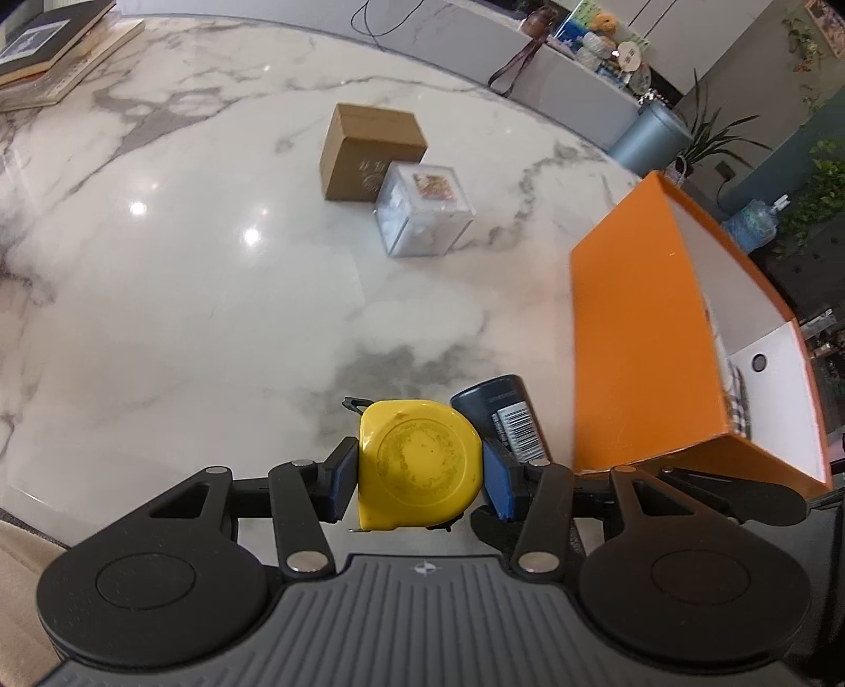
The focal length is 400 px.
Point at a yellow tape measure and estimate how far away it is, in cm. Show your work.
Pixel: (422, 449)
Edges: (418, 399), (420, 526)
Span in pixels = √((420 - 418)² + (526 - 399)²) = 127 px
True span ≈ 4.8 cm
Depth = focal length × true span / span in pixels = 400 × 4.8 / 127 = 15.1 cm
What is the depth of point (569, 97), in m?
1.389
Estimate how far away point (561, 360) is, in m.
0.281
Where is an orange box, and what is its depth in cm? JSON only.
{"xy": [634, 344], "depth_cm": 22.7}
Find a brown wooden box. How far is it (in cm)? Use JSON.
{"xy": [369, 154], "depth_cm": 22.9}
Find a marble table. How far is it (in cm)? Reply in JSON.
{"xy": [210, 316], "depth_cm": 19.5}
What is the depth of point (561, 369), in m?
0.277
